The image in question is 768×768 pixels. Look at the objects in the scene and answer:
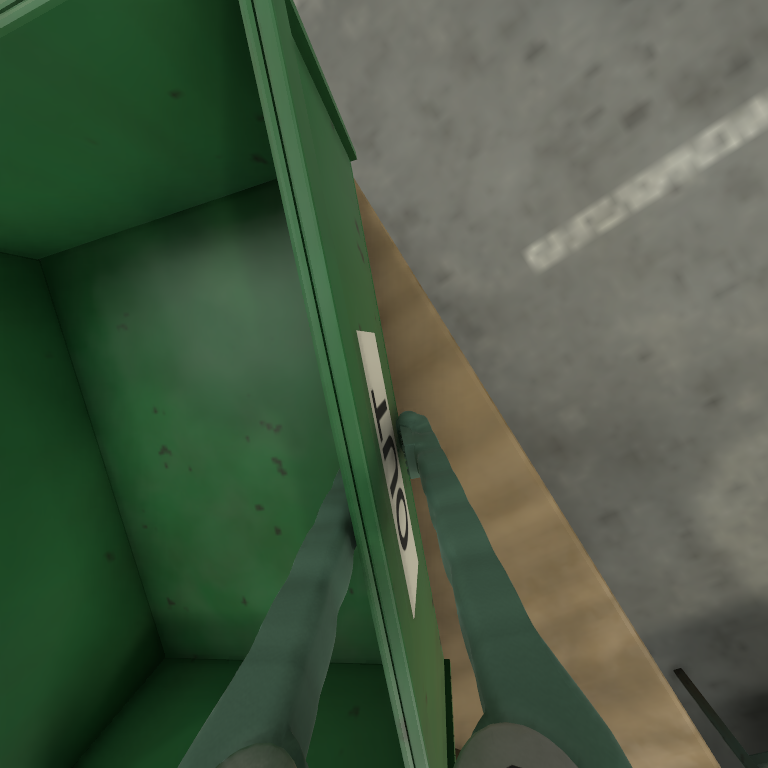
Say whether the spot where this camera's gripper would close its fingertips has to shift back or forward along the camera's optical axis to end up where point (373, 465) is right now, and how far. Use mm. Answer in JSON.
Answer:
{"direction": "back", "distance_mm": 82}

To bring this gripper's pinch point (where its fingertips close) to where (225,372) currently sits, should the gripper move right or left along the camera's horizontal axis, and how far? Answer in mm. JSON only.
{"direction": "left", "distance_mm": 115}

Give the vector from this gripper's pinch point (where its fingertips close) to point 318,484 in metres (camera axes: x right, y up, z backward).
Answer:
(-0.051, -0.038, -0.024)

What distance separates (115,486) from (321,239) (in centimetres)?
27.5

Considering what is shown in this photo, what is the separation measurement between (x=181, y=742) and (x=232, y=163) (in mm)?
351

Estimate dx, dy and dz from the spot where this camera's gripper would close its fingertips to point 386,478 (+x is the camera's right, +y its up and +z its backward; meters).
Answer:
(-0.005, -0.009, 0.051)

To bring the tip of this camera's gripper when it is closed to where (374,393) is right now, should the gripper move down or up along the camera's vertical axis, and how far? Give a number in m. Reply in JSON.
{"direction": "up", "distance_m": 0.026}

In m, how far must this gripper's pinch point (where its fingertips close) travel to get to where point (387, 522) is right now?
0.079

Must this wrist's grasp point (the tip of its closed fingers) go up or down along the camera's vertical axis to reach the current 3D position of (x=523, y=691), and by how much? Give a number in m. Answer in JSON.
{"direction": "down", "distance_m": 0.016}

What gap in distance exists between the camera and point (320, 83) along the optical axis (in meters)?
0.114

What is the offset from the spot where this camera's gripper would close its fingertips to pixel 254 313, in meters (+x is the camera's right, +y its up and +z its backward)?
(-0.090, 0.076, -0.013)

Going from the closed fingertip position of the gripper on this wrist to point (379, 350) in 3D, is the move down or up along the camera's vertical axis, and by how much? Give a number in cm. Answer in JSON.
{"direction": "up", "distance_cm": 4.9}

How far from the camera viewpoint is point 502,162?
0.907 meters

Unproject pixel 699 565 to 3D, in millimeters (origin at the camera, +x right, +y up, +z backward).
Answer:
(1091, -628, -984)

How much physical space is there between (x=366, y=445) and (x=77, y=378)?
263 millimetres

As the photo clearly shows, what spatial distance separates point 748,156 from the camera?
2.655 feet

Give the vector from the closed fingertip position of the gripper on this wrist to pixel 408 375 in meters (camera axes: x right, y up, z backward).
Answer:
(0.010, 0.037, -0.026)

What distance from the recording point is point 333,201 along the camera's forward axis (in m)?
0.112

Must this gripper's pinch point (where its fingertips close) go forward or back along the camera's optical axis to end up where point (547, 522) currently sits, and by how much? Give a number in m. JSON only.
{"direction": "forward", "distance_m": 0.025}

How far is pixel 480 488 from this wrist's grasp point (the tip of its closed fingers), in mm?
80
